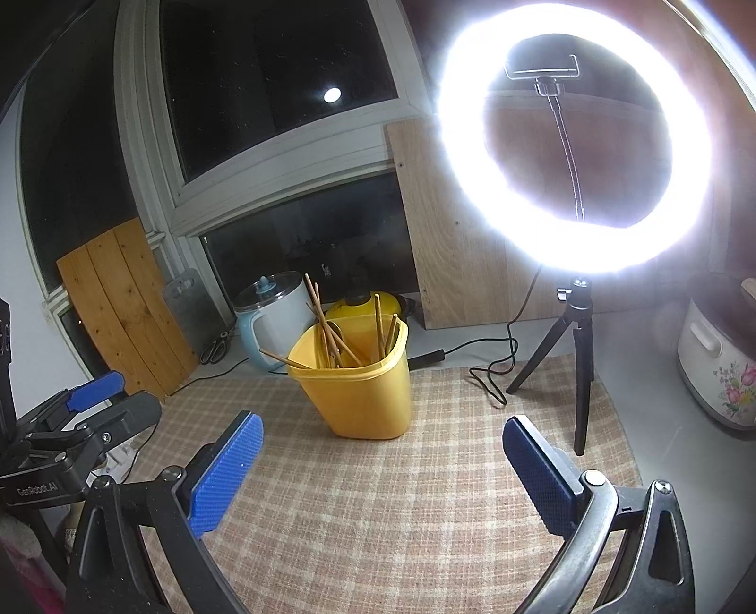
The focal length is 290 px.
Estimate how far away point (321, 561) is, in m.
0.245
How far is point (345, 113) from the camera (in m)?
0.443
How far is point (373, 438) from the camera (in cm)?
38.4
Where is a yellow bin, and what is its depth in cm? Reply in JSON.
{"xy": [360, 401], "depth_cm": 33.6}
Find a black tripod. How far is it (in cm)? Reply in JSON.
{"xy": [579, 310], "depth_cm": 25.5}
